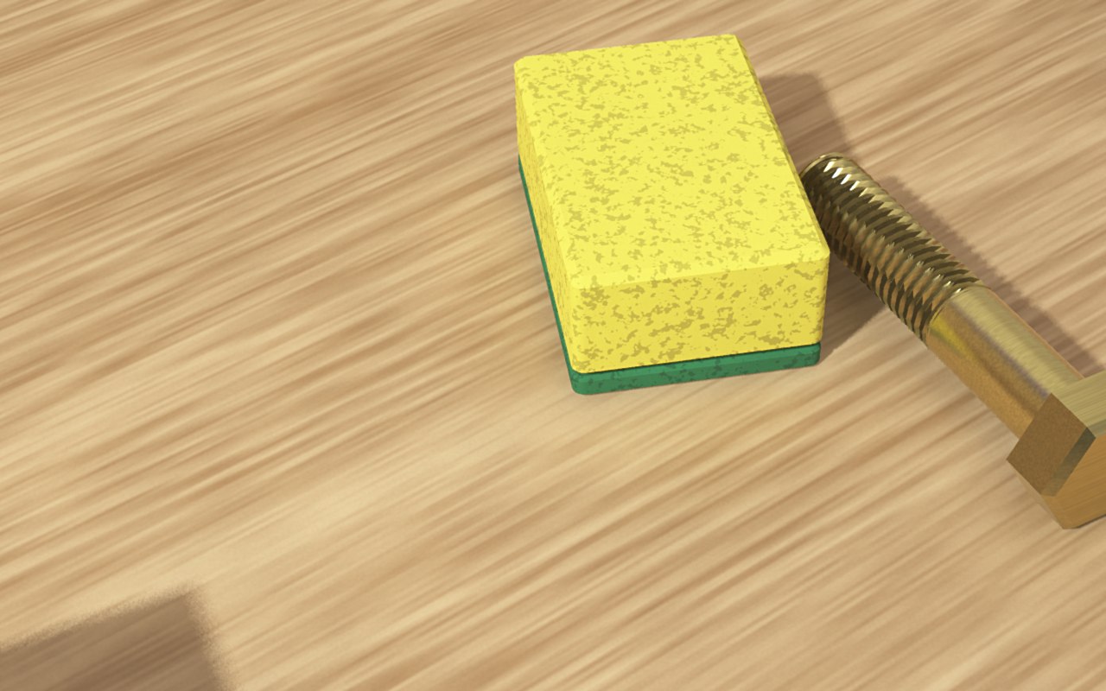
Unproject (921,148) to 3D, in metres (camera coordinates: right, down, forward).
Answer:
(0.099, -0.053, 0.516)

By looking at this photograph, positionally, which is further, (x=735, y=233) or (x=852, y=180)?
(x=852, y=180)

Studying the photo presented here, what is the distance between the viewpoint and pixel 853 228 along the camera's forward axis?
458mm

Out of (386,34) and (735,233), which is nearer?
(735,233)

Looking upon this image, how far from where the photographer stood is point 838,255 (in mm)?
466

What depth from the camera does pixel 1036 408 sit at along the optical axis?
411 millimetres

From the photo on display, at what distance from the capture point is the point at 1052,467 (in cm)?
39.9

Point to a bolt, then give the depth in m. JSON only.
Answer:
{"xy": [972, 339], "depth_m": 0.427}

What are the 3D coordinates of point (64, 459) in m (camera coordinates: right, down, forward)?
(-0.111, 0.026, 0.437)

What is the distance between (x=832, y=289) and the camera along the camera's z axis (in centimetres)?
47.4

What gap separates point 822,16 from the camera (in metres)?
0.56

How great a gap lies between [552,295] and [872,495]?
0.309 ft

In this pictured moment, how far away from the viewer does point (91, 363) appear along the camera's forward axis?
46.1 cm

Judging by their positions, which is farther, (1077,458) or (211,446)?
(211,446)

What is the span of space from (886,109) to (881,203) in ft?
0.26

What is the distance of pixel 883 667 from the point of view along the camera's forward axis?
1.275ft
